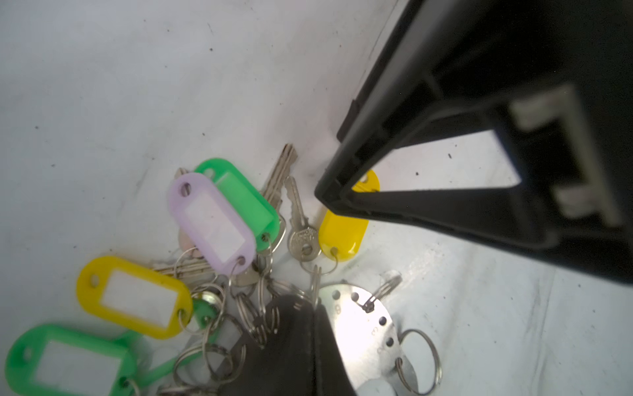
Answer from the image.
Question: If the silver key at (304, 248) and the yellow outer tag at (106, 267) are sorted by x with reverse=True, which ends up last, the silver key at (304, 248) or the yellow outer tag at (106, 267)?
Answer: The yellow outer tag

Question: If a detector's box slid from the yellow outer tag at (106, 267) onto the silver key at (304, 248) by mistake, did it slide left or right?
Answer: Right

